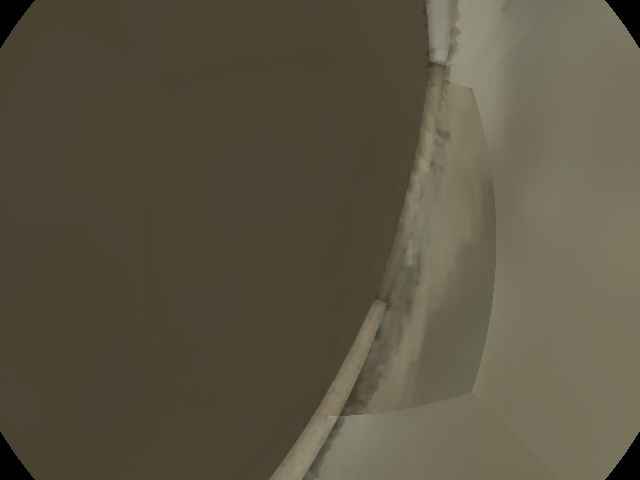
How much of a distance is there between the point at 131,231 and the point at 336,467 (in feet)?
1.395

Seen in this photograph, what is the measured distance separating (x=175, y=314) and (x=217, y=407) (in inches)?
5.26

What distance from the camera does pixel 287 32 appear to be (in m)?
0.100

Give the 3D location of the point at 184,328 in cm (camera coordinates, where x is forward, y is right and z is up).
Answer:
(10.9, -8.0, -5.3)

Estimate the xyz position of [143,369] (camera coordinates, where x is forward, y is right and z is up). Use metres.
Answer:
(0.082, -0.098, -0.072)

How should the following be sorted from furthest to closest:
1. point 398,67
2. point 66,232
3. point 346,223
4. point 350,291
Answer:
point 350,291 > point 398,67 > point 346,223 > point 66,232

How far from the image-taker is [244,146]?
114 millimetres

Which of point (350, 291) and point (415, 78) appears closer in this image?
point (350, 291)

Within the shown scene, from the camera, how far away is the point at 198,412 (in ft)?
0.433

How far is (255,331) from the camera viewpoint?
0.190 m

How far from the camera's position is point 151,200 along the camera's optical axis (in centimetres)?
7.5

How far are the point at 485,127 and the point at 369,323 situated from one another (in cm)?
209.2

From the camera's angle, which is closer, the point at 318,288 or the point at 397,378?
the point at 397,378

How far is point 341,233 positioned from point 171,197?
0.279m

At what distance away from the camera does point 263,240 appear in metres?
0.163

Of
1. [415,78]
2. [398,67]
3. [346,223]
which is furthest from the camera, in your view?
[415,78]

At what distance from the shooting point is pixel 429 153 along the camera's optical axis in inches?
66.15

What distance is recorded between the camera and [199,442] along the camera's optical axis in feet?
0.448

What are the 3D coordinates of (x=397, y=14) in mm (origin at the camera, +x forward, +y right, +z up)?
(272, 158, 461)

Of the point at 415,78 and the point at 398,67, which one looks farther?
the point at 415,78

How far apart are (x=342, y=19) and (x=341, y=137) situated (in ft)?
0.437

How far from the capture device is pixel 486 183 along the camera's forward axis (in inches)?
5.68

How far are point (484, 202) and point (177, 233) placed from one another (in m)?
0.205
